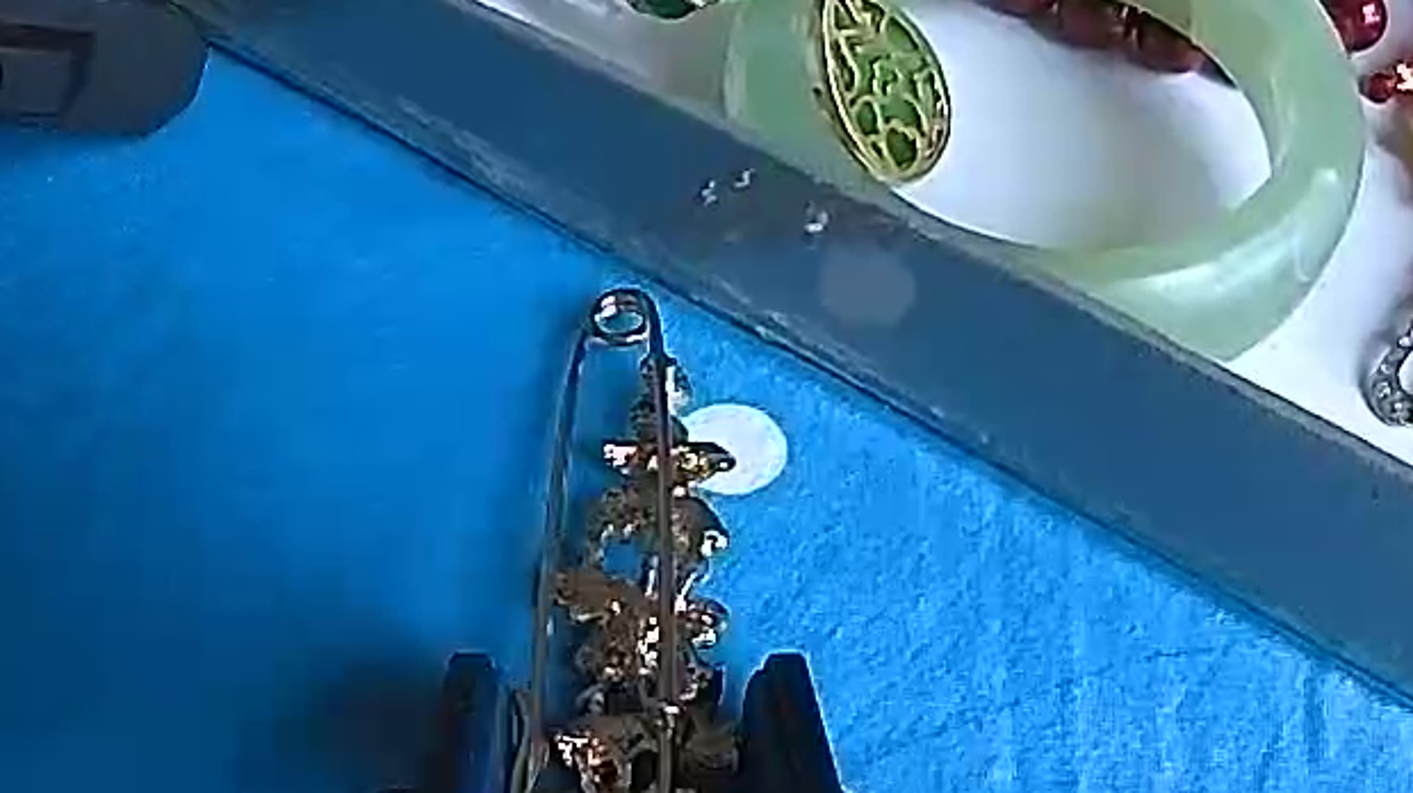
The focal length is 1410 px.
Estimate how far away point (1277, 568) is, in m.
0.127
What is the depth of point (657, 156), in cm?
15.0
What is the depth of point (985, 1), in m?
0.199
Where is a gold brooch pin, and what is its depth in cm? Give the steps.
Position in the image: (634, 636)
Edge pixels: (534, 633), (725, 623)
Size in the image = sqrt((725 - 534)**2 + (633 - 623)**2) = 191 px
True size ~ 1.8 cm
Distance from the camera = focal length * true size / size in the image = 1410 * 1.8 / 191 = 13.3 cm
